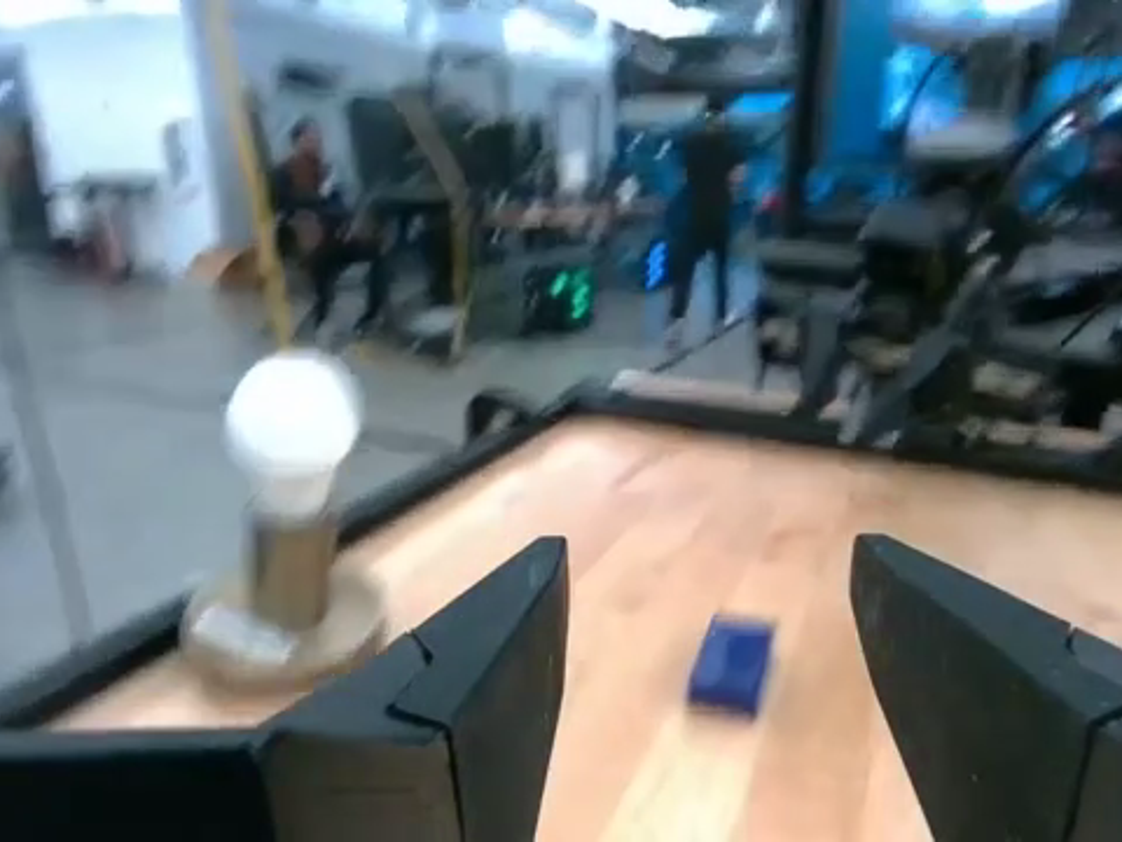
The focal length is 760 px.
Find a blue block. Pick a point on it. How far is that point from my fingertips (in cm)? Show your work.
Where the fingertips would meet: pixel (707, 561), depth ≈ 11.0 cm
Blue block: pixel (728, 679), depth ≈ 36.7 cm
Forward = object depth - fingertip depth = 36.7 - 11.0 = 25.7 cm
Right of the fingertips ≈ 3.4 cm
Down from the fingertips ≈ 10.2 cm
Straight-line distance = sqrt(forward^2 + right^2 + down^2) = sqrt(25.7^2 + 3.4^2 + 10.2^2) = 27.9 cm
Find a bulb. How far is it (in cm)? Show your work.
Pixel: (295, 398)
Edge pixels: (292, 352), (292, 518)
Apparent span = 518 - 352 = 166 px
Real span ≈ 8.0 cm
Depth = focal length * real span / apparent span = 760 * 8.0 / 166 = 36.6 cm
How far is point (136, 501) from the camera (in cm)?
262.5
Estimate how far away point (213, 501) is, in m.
2.64
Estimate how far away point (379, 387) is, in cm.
410.3
